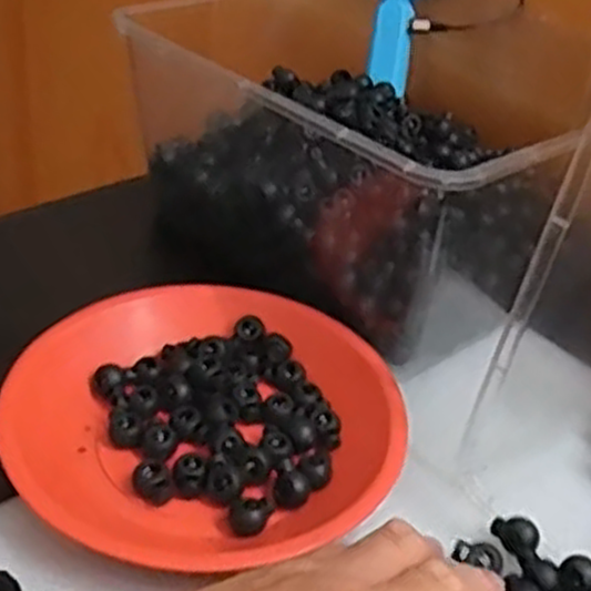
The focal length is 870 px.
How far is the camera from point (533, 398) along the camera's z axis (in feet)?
1.564

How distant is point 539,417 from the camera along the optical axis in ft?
1.537

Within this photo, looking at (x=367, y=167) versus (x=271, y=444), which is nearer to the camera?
(x=271, y=444)

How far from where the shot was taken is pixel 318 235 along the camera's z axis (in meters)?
0.500

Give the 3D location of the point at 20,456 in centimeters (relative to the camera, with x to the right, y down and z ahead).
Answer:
(-12.4, 7.2, 39.1)

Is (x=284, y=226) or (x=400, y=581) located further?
(x=284, y=226)

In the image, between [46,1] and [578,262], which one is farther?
[46,1]

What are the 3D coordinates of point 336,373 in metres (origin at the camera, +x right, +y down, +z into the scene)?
(0.022, 0.042, 0.469)

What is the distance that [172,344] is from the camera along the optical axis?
48.6 cm

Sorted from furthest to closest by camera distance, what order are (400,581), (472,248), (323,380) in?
1. (472,248)
2. (323,380)
3. (400,581)

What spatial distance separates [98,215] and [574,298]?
36.0cm

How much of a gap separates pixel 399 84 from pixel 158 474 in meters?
0.379

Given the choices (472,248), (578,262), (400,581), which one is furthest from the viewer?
(578,262)

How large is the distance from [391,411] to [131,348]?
0.146 metres

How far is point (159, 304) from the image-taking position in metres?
0.493

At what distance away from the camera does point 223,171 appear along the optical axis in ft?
1.905

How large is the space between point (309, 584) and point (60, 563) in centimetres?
12.4

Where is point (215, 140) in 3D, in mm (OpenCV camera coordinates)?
(-56, -109, 603)

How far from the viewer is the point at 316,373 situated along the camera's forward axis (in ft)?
1.559

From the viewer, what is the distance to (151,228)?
0.663 m

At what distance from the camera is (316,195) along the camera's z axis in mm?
516

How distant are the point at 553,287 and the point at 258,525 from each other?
34.2cm

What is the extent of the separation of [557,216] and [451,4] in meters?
0.354
